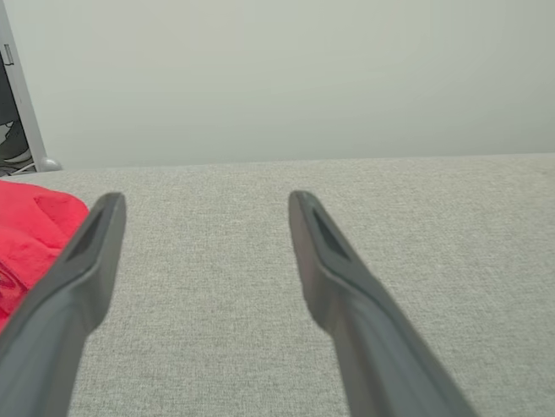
Question: Check whether the distance from the camera to pixel column 24, row 31 exceeds 30 cm.
Answer: yes

Question: I'm checking: pixel column 33, row 331 further than 10 cm from the camera?
Answer: no

Question: Identify whichever of pixel column 271, row 393 and pixel column 471, row 225 lies farther from the camera.
Answer: pixel column 471, row 225

Question: Between pixel column 406, row 204 and pixel column 71, row 140, how much farther out is the latter, in cm? Just the number.
Answer: 27.4

Question: Is pixel column 329, row 137 at less than 32 cm from the camera?
Answer: no

Question: Pixel column 406, row 204 from pixel column 471, row 225, distance, in cm? Just the number.
Answer: 5.3

Question: How far apart are pixel column 33, row 331 and pixel column 271, row 393 in real space, point to point, in cm? Just the number.
Answer: 20.6

